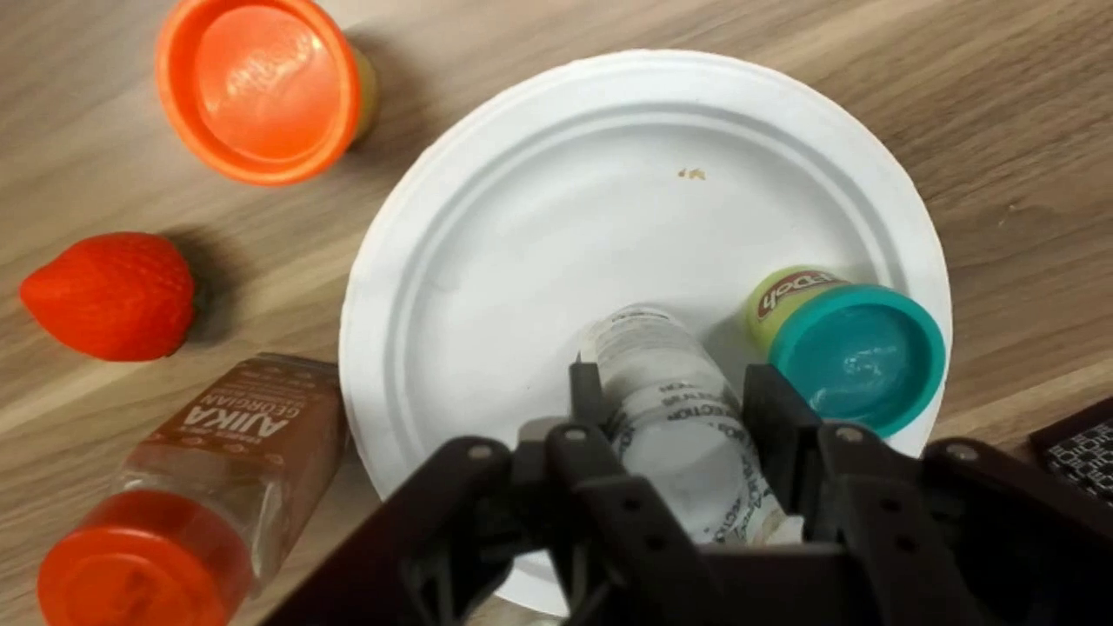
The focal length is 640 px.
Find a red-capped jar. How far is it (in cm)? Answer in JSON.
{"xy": [262, 416], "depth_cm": 19.9}
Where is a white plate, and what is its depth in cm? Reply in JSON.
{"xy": [540, 262], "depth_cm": 23.4}
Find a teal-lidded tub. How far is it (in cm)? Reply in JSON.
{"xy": [856, 361], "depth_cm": 19.4}
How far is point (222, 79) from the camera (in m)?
0.167
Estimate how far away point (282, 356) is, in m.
0.244
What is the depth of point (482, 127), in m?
0.199
